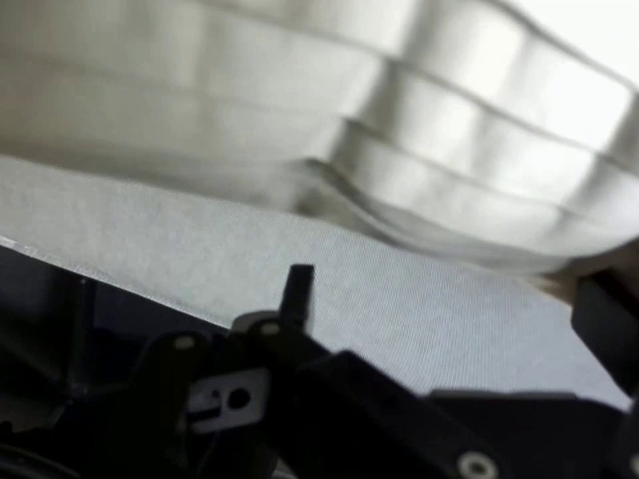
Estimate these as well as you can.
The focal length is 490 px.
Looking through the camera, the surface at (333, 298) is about 0.299 metres away.
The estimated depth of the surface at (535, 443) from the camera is 0.082 metres.
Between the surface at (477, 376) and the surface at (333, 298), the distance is 0.127 metres.
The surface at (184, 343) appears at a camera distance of 0.109 metres.
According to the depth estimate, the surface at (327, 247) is 0.269 metres from the camera.
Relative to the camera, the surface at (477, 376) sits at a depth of 0.341 metres.
